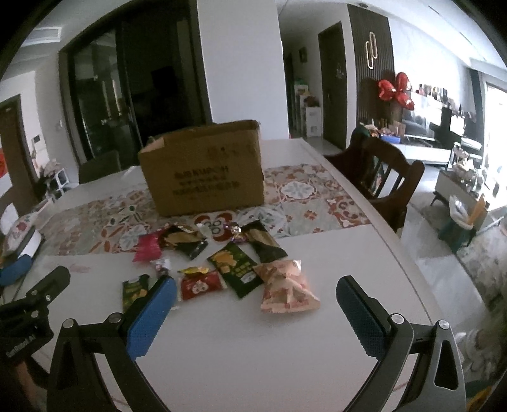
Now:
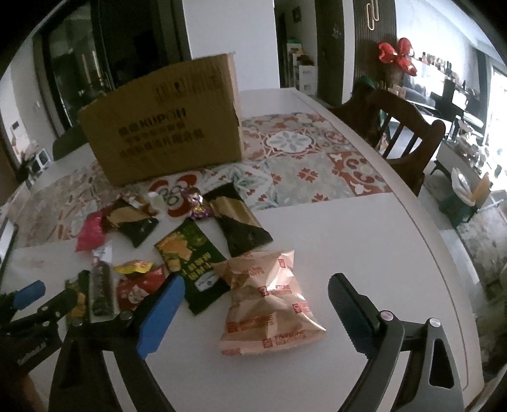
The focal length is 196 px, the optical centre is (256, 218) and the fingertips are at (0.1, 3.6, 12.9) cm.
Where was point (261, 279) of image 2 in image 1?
[282, 270]
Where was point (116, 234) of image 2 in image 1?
[172, 250]
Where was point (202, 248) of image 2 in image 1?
[244, 259]
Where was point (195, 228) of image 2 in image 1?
[237, 248]
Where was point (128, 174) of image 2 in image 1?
[176, 208]
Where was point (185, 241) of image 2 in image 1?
[231, 255]
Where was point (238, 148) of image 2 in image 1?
[262, 196]
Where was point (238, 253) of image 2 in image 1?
[267, 262]
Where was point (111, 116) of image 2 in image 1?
[170, 163]
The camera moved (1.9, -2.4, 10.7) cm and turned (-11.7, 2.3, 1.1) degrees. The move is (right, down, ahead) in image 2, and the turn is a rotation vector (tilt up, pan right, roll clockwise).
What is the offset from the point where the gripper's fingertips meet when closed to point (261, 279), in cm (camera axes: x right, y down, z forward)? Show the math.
In image 1: (282, 270)
Lens distortion: small
With the camera's turn undone = (282, 270) rotated by (11.7, -2.3, -1.1) degrees = (274, 228)
Shift in y = 228 − 279 = -51 px
Pixels from centre = 228 − 218 = 10 px
Depth = (focal length × move down − pixels from centre × move ahead) / shift = (196 × (-2.4) − 10 × 10.7) / (-51) = (-470.4 − 107) / (-51) = -577.4 / (-51) = 11.3 cm
Right of the camera = (x − centre x) × depth / focal length = (261 − 256) × 11.3 / 196 = 0.3 cm
Down from the camera = (y − centre y) × depth / focal length = (279 − 218) × 11.3 / 196 = 3.5 cm
Offset = (right, down, depth) − fingertips = (0.3, 3.5, 11.3) − (0.1, 3.6, 12.9) = (0.2, -0.1, -1.6) cm
Between the fingers? yes
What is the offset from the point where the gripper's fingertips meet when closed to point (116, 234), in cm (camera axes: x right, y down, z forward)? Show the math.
In image 1: (172, 250)
Lens distortion: too large to triangulate
Depth ≈ 19.8 cm
Right of the camera ≈ -17.6 cm
Down from the camera ≈ 2.0 cm
Offset = (right, down, depth) − fingertips = (-17.6, 2.0, 19.8) − (0.1, 3.6, 12.9) = (-17.7, -1.6, 6.9) cm
Between the fingers? no
